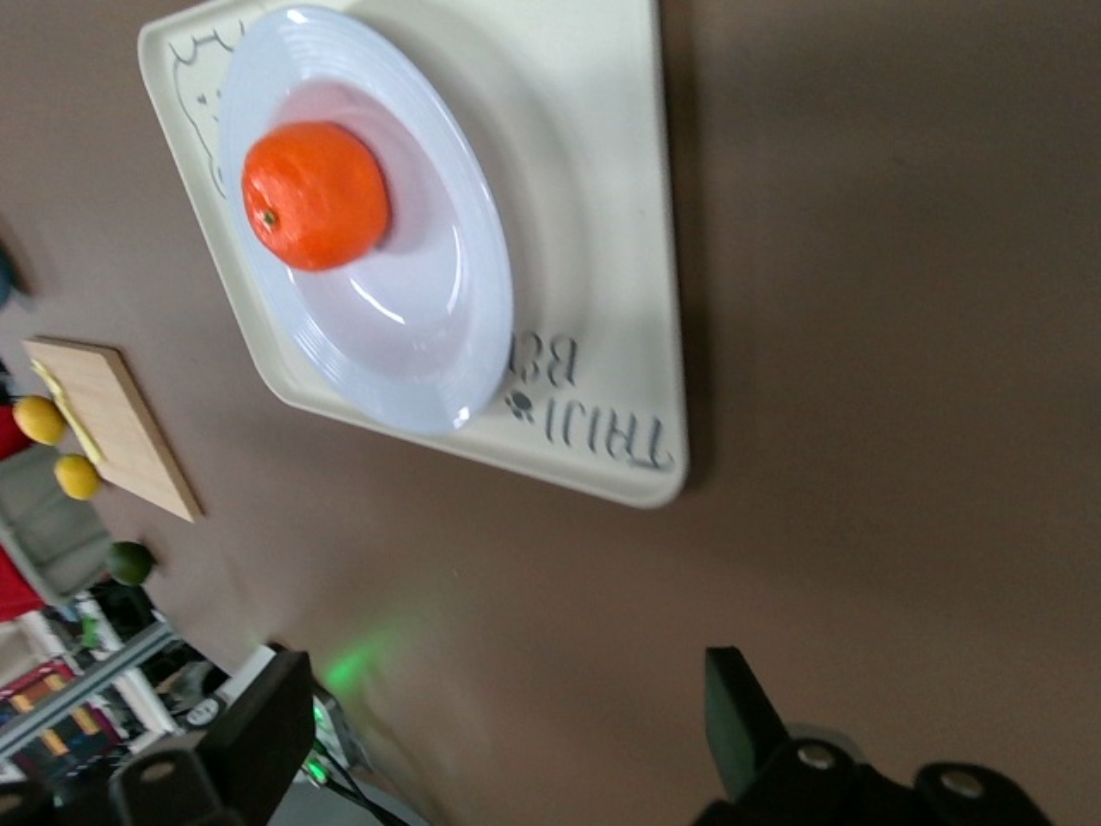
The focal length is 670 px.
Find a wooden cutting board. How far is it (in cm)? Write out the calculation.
Position in the image: (93, 377)
Opposite edges: (66, 340), (168, 510)
Apparent size = √((168 - 66)² + (510 - 340)²) = 198 px
True size ≈ 25.2 cm
Depth = focal length × true size / apparent size = 670 × 25.2 / 198 = 85.3 cm
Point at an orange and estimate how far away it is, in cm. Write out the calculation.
Position in the image: (312, 181)
Opposite edges: (247, 216), (381, 172)
Apparent size = √((381 - 247)² + (216 - 172)²) = 141 px
True size ≈ 7.0 cm
Depth = focal length × true size / apparent size = 670 × 7.0 / 141 = 33.3 cm
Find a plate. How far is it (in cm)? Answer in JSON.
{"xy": [403, 327], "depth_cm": 40.6}
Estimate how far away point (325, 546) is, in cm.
66.1
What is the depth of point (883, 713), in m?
0.326
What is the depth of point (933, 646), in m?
0.291
